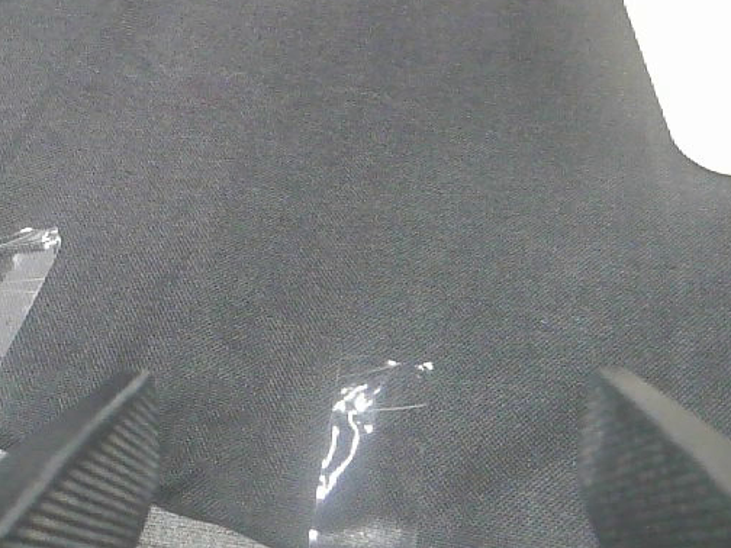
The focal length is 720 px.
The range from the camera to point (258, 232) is 393 millimeters.
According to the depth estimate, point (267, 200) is 403 millimeters from the camera.
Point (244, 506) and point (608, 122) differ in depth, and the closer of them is point (244, 506).
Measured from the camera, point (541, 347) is 353 millimeters away.
